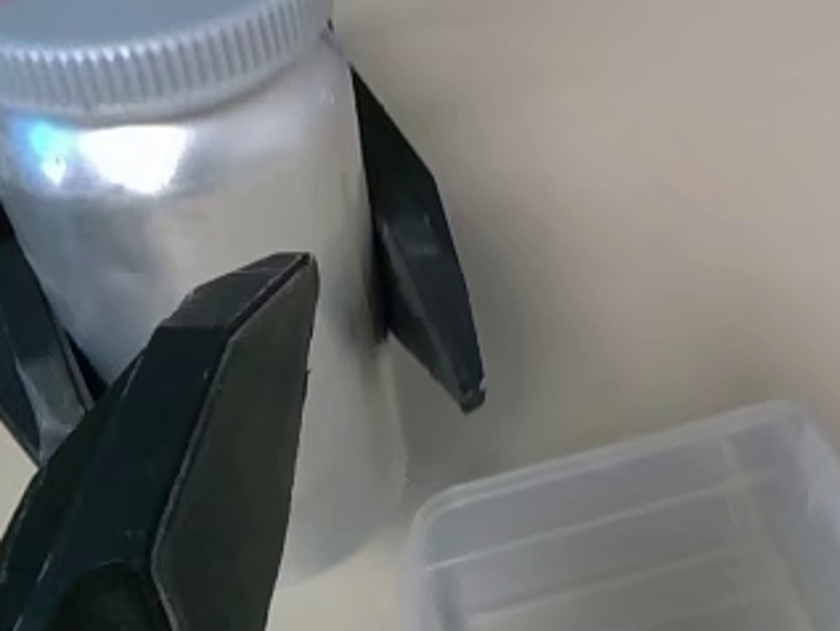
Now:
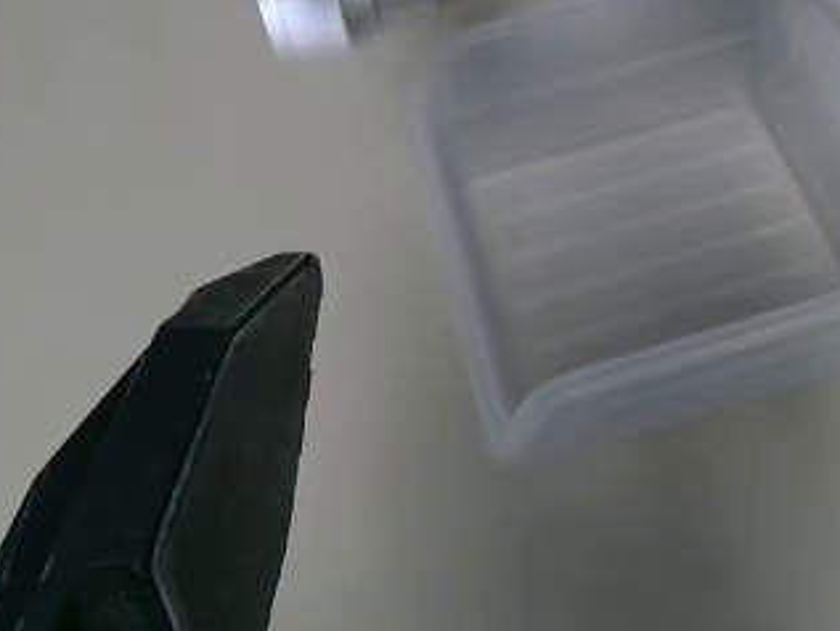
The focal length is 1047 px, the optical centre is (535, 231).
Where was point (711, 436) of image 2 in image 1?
out of view
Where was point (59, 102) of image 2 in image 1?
hidden
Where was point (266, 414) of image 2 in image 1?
on the gripper
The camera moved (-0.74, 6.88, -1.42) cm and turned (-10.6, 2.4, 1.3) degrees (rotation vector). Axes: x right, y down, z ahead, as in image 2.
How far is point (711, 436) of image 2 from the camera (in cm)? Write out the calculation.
Same point in image 1: out of view, so can't triangulate
Depth ~ 23.0 cm
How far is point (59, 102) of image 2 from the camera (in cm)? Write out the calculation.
Same point in image 1: hidden, so can't triangulate
Depth ~ 30.4 cm
